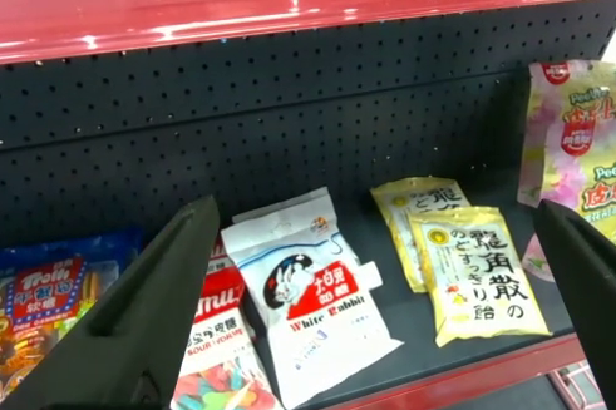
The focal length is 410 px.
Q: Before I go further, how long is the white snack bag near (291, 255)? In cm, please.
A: 20.9
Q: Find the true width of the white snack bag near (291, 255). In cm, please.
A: 12.6
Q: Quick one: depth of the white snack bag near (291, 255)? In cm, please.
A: 48.0
